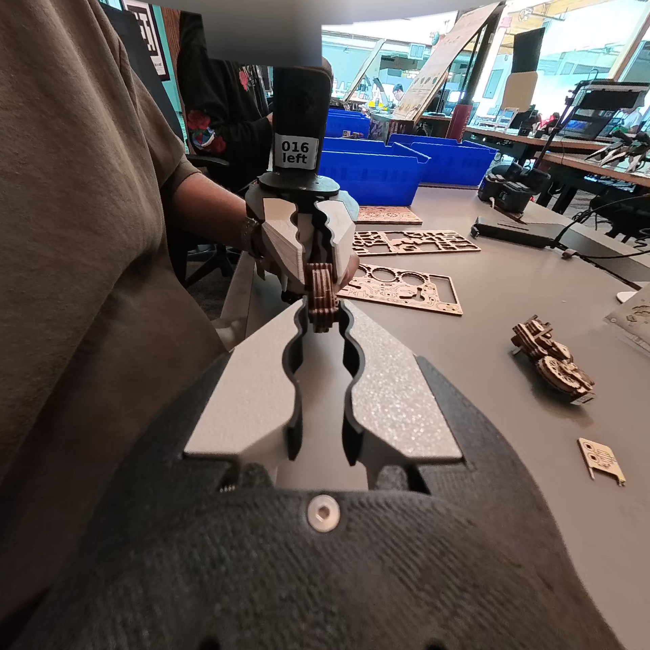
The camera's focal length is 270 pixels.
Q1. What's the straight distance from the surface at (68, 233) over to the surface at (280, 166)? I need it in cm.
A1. About 17.8 centimeters.

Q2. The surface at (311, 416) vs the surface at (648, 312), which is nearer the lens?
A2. The surface at (311, 416).

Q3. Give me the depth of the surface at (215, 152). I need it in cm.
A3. About 97.0 centimeters.

